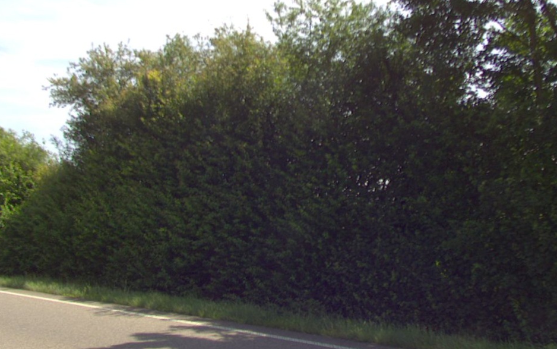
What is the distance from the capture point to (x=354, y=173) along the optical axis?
10.3 meters

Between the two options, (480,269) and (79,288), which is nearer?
(480,269)

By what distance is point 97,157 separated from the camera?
1468 centimetres

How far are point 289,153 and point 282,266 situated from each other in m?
2.12

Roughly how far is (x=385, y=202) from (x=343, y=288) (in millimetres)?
1565

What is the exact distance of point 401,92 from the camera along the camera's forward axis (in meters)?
10.5

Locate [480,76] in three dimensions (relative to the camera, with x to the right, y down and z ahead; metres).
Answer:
(3.31, -1.54, 9.89)

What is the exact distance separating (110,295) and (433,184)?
6.26 meters

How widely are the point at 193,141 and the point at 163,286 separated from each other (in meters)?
3.07

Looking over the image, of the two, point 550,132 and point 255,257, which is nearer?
point 550,132

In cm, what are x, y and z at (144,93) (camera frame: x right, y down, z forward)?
(-319, -187, 1412)

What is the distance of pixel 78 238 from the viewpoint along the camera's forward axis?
14.2 metres

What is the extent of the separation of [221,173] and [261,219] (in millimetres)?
1460

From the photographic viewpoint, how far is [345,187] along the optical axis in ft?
33.7

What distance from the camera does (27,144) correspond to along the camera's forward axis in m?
20.0

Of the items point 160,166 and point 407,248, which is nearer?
point 407,248

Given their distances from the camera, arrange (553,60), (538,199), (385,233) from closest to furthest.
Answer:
(538,199), (553,60), (385,233)

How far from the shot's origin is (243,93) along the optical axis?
12.0 meters

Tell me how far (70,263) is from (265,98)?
21.2 feet

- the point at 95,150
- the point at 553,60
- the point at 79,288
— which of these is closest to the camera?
the point at 553,60

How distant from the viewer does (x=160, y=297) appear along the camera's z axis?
10418 mm

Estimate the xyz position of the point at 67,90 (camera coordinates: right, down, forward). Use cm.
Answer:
(-575, -220, 1612)

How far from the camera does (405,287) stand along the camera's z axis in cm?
919
